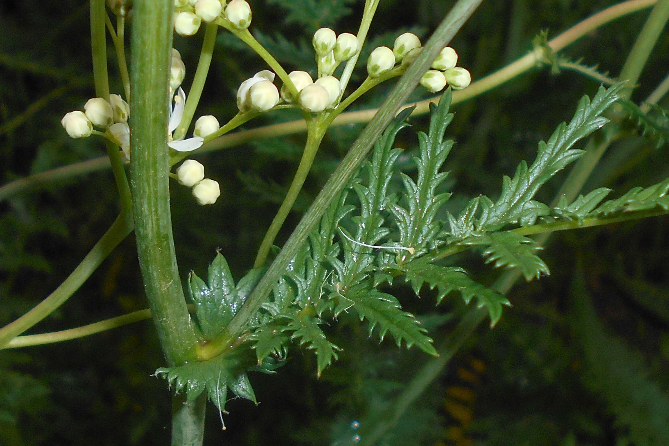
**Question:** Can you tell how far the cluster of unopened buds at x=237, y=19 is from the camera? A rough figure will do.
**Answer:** 0.13 m

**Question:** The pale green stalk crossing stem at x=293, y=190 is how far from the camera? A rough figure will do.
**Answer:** 0.13 m

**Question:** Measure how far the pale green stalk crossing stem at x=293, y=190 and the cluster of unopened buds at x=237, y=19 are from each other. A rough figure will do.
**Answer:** 0.02 m

